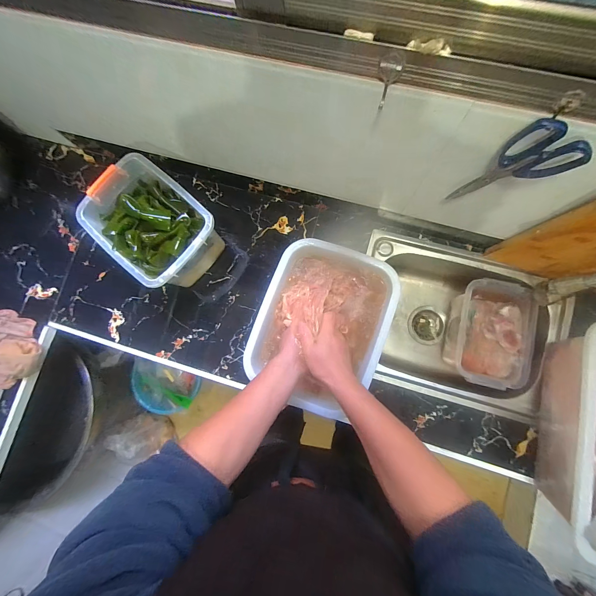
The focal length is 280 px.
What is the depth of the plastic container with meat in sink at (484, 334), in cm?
69.5
